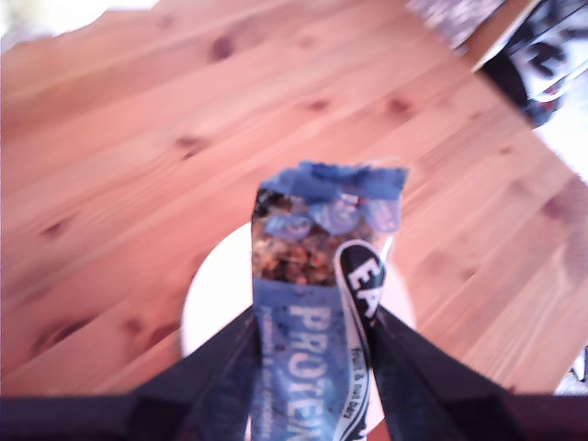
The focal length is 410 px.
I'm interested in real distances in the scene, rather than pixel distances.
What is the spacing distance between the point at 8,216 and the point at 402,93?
18.79 inches

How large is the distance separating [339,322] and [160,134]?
15.05 inches

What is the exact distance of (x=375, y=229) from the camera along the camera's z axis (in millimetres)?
110

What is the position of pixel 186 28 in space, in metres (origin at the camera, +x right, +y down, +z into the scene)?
(-0.145, -0.250, 0.529)

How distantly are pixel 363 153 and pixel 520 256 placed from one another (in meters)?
0.21

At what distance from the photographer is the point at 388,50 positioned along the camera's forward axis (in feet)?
2.00

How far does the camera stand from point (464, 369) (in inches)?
3.47

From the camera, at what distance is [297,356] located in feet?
0.40

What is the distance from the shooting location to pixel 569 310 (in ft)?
1.50

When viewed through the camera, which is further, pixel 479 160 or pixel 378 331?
pixel 479 160

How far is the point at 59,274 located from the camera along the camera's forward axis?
1.141 feet

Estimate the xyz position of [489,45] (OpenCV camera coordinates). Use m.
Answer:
(0.323, -0.308, 0.715)

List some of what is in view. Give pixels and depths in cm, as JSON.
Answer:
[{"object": "bar", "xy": [317, 313], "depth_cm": 11.7}, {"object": "pale plate", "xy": [207, 294], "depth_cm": 35.2}]

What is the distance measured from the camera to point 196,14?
546mm

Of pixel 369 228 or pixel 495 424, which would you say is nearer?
pixel 495 424

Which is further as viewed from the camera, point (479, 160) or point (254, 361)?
point (479, 160)

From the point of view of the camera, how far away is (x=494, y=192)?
519 millimetres

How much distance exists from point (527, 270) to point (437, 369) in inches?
17.55
